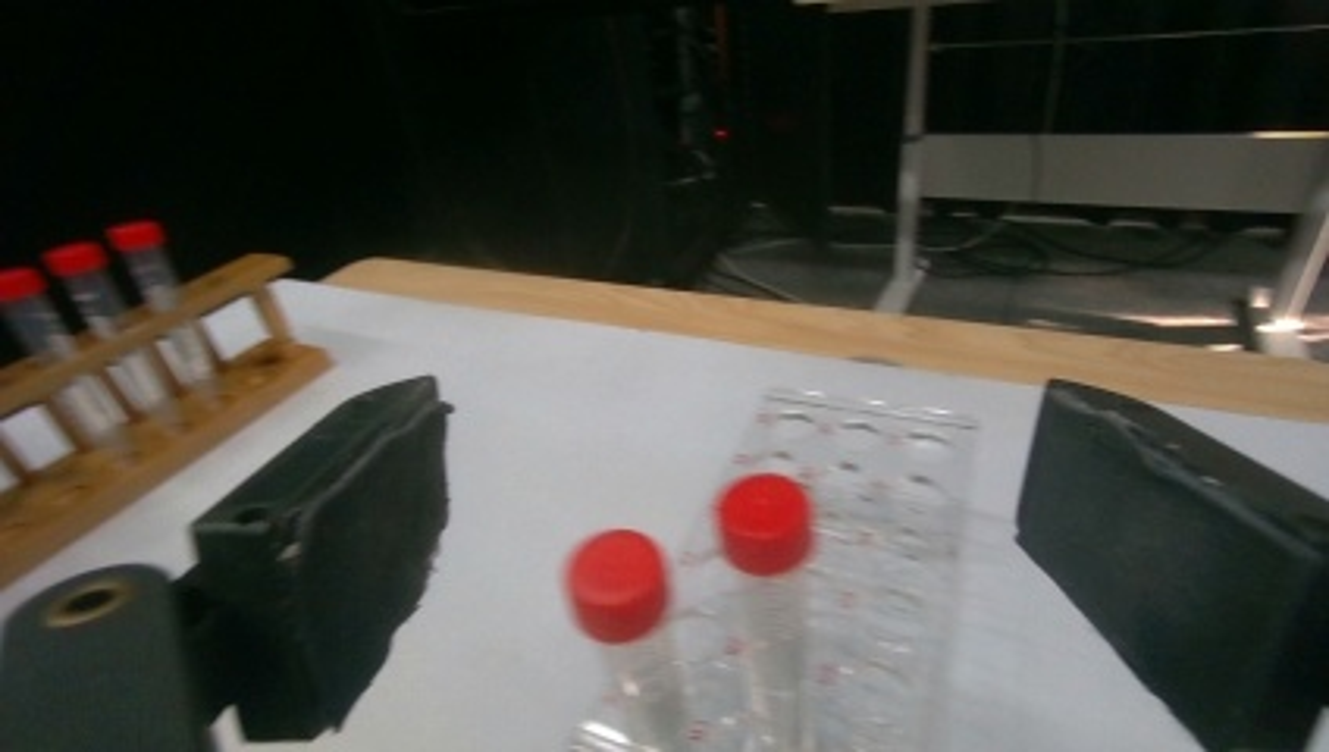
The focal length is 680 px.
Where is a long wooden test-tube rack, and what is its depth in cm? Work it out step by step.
Position in the image: (67, 493)
Edge pixels: (88, 339), (175, 469)
Span in the image = sqrt((175 - 88)**2 + (469 - 339)**2) = 156 px
Physical span ~ 8.6 cm
Distance from the camera = focal length * physical span / span in the image = 680 * 8.6 / 156 = 37.5 cm
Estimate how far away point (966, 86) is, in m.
1.71
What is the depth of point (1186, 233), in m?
1.76
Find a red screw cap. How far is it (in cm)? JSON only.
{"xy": [70, 258], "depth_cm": 34.5}
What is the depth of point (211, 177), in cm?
123.0
